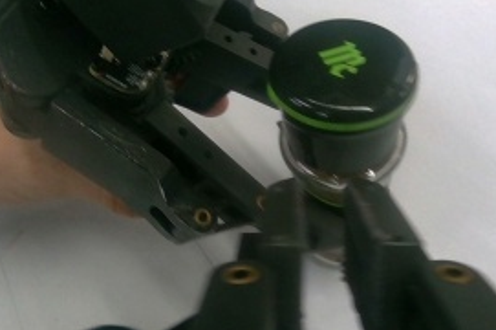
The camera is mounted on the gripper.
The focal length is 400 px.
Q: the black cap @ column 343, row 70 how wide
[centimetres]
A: about 3.8 centimetres
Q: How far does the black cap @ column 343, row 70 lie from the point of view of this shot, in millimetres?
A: about 103 millimetres
